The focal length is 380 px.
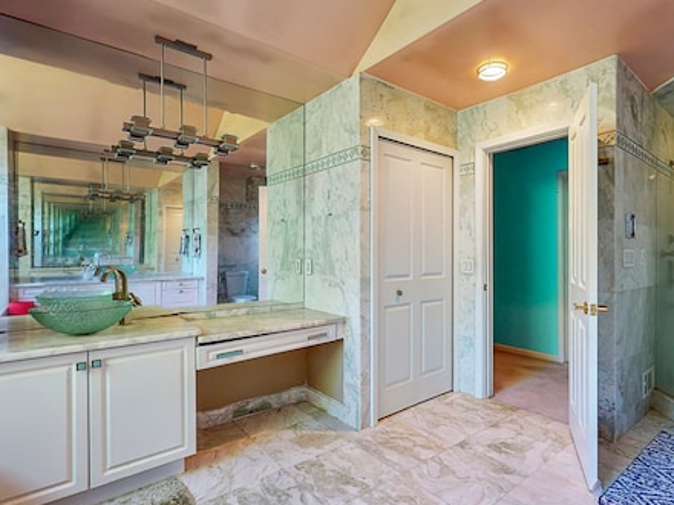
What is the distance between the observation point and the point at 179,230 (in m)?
2.70

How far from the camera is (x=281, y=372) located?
3044mm

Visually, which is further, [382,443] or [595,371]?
[382,443]

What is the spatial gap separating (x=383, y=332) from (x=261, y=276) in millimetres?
1031

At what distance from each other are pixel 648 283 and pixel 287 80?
294cm

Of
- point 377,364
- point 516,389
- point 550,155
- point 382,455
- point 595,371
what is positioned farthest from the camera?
point 550,155

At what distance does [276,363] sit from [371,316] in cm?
94

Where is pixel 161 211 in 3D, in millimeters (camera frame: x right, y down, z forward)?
(-1130, -267, 2626)

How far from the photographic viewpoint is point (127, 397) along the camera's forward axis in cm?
193

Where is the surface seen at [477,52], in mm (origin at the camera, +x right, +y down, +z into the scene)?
(848, -1194, 2173)

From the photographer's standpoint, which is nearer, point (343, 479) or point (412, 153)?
point (343, 479)

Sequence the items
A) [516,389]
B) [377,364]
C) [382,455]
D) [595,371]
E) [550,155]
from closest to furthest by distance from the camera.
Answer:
[595,371] → [382,455] → [377,364] → [516,389] → [550,155]

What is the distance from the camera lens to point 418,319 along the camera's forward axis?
287cm

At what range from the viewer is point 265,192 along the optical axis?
304cm

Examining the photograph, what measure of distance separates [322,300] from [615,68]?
243 cm

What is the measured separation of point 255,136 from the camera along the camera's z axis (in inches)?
115

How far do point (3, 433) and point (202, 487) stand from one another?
0.88 m

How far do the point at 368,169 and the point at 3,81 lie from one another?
2034 mm

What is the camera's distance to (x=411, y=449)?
2.27 m

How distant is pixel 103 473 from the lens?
1884 millimetres

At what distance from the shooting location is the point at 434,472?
6.62 ft

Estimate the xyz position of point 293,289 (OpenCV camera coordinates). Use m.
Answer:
(-0.32, 0.30, 3.03)

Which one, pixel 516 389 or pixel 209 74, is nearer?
pixel 209 74
